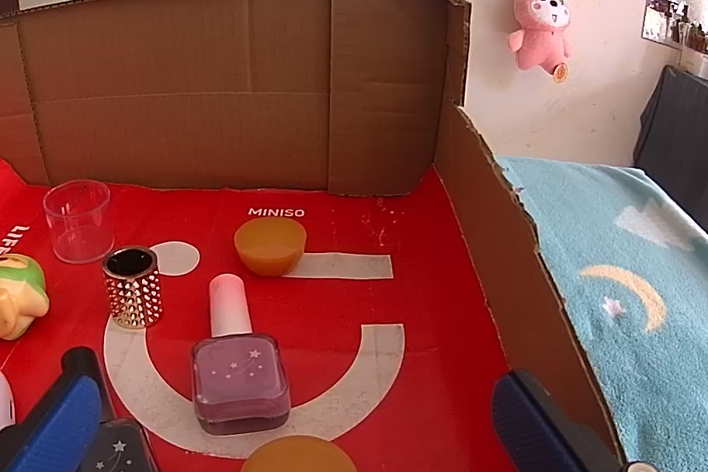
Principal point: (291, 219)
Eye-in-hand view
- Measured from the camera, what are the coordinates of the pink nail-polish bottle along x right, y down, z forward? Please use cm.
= (-2.0, 4.8, 16.5)
